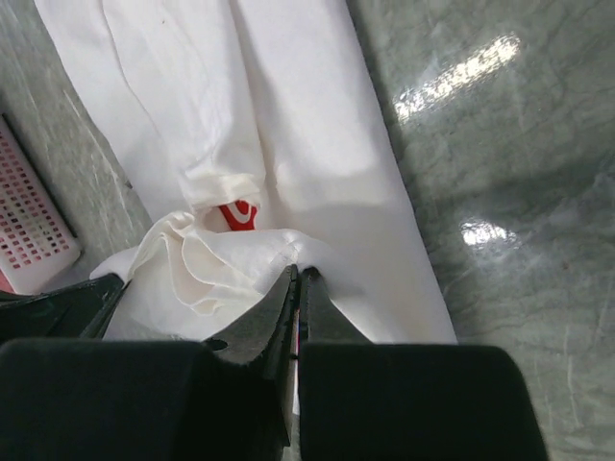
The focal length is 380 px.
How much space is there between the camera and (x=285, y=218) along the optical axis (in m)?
0.208

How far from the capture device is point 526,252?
0.451 ft

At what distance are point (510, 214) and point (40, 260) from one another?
24.85 inches

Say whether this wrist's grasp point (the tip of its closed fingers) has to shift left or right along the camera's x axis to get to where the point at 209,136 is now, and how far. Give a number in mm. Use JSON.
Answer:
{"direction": "left", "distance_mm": 54}

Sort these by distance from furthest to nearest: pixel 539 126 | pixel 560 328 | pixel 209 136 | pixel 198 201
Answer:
pixel 198 201, pixel 209 136, pixel 560 328, pixel 539 126

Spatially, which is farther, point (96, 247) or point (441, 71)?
point (96, 247)

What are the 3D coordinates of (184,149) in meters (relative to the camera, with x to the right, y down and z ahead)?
(-0.085, -0.052, 0.245)

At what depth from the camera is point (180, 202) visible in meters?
0.285

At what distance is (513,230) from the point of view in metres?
0.137

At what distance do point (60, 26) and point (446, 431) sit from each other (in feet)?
1.141

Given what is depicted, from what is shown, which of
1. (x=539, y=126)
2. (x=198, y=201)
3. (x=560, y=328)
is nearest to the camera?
(x=539, y=126)

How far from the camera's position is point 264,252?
0.172 metres

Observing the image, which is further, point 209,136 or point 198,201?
point 198,201

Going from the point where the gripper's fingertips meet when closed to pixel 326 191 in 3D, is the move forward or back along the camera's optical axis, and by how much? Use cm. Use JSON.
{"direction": "forward", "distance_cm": 3.2}

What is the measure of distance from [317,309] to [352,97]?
9.2 cm

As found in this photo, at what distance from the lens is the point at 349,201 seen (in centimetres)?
17.5

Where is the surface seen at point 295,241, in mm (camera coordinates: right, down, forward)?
(-8, 5, 160)

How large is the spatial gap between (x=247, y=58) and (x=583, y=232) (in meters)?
0.155

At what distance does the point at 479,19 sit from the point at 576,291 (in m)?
0.098

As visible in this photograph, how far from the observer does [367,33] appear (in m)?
0.143

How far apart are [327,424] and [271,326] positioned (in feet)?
0.192

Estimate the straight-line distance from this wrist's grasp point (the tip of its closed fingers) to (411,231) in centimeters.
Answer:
5.2

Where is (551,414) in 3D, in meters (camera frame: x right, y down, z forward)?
(0.101, 0.079, 0.159)

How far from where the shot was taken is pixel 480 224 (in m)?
0.145

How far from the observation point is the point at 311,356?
0.109 feet

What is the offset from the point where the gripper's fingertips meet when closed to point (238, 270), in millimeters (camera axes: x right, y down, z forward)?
(-33, 2, 38)

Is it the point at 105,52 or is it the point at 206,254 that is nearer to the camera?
the point at 206,254
